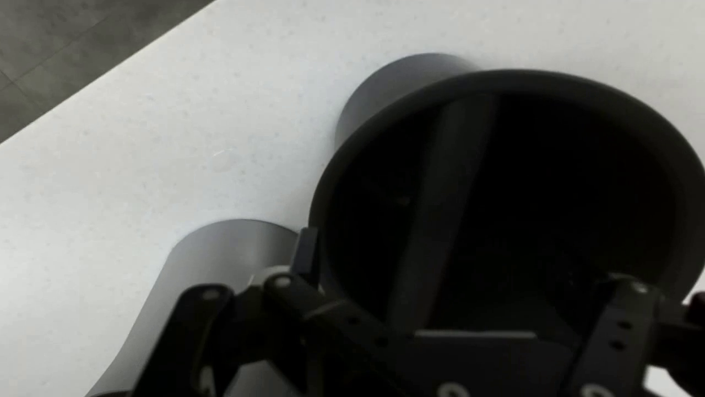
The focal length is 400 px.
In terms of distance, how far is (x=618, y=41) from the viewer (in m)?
0.302

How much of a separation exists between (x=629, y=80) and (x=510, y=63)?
102 millimetres

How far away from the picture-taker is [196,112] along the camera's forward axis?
0.965ft

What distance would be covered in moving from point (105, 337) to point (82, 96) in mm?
246

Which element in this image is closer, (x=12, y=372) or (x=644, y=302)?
(x=644, y=302)

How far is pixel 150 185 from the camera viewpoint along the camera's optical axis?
1.052 feet

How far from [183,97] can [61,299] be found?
234 millimetres

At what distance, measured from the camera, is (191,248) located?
0.323m

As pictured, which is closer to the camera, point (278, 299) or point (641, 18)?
point (278, 299)

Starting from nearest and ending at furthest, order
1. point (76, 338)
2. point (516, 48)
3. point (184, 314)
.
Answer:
point (184, 314)
point (516, 48)
point (76, 338)

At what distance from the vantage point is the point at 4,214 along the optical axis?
321 mm

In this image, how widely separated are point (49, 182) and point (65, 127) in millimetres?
52

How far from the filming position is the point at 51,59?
111.2 centimetres

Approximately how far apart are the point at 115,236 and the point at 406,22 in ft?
0.950

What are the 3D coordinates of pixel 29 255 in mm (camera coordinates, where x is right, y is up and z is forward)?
(-276, -46, 343)

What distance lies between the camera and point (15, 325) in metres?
0.380

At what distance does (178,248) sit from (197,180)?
0.061m

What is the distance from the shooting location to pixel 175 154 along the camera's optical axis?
1.014 ft

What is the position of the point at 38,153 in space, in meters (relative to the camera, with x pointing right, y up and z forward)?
(-0.233, 0.034, 0.298)

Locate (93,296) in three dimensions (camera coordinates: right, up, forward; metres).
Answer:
(-0.241, -0.089, 0.373)

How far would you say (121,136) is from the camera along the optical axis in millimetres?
298

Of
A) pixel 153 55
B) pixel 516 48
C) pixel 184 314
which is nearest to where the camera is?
pixel 184 314

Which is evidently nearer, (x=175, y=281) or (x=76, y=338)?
(x=175, y=281)
